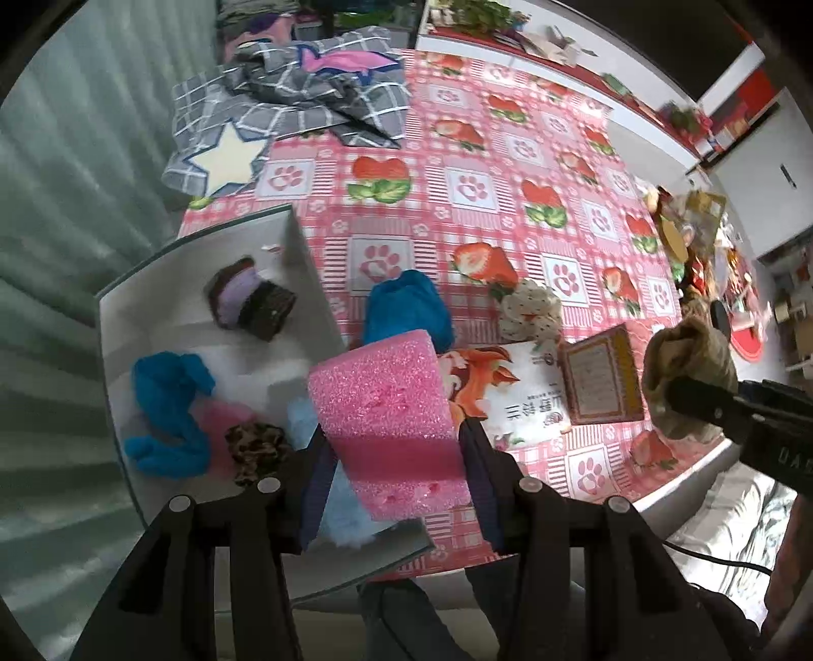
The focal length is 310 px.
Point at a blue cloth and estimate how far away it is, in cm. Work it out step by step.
Location: (405, 304)
Edges: (367, 304), (449, 314)
Size in pixels = √((449 - 367)² + (314 - 304)²) = 83 px
Physical size ≈ 7.5 cm
Depth = focal length · physical size / size in pixels = 310 · 7.5 / 83 = 28.0 cm
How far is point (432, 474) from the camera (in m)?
0.104
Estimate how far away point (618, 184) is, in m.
0.453
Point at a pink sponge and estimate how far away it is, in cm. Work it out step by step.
Location: (379, 400)
Edges: (335, 450), (450, 414)
Size in pixels = √((450 - 335)² + (450 - 414)²) = 121 px
Physical size ≈ 4.1 cm
Depth = focal length · physical size / size in pixels = 310 · 4.1 / 121 = 10.5 cm
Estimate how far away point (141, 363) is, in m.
0.200
